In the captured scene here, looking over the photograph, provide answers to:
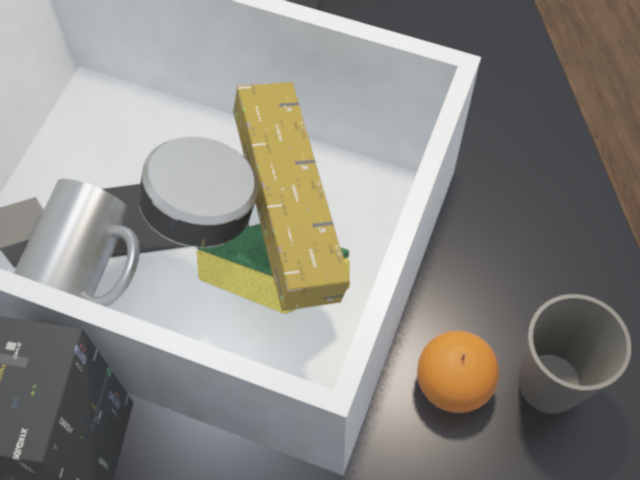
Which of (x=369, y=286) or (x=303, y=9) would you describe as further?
(x=369, y=286)

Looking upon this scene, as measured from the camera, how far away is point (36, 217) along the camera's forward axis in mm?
770

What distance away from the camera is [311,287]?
24.21 inches

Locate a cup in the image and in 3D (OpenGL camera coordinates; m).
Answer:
(572,352), at (0.207, -0.092, -0.732)

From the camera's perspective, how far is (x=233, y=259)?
0.69 metres

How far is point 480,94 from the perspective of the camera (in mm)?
875

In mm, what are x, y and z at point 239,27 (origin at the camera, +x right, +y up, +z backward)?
(-67, 176, -740)

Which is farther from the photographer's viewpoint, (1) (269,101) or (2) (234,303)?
(2) (234,303)

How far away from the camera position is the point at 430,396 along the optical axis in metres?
0.70

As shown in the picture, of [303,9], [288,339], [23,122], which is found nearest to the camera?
[303,9]

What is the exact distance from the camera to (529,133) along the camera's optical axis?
854 mm

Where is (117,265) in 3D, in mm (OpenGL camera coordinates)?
(-180, -23, -792)

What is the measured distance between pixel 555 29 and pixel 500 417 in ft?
5.02

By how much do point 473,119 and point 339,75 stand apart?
0.18m

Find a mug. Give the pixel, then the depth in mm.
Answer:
(79, 242), 717 mm

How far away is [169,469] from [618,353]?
36.0 cm

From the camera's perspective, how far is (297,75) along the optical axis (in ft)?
2.52

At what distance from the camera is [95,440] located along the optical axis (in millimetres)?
649

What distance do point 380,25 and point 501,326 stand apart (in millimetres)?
344
